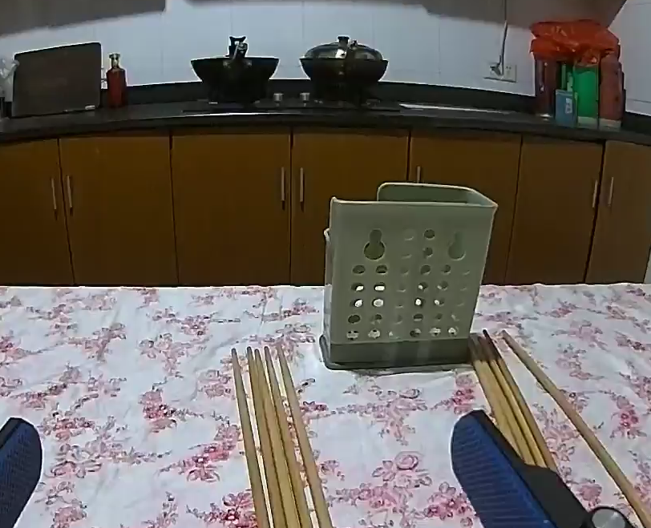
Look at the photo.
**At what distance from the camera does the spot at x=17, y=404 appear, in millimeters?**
315 mm

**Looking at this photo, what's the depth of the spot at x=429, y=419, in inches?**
13.6 in

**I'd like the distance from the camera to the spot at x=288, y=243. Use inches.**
63.4 in

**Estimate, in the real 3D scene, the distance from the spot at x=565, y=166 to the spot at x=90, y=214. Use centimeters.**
166.5 cm

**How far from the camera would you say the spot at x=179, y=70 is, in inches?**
73.9 in

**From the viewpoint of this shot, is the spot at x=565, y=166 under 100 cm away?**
nope

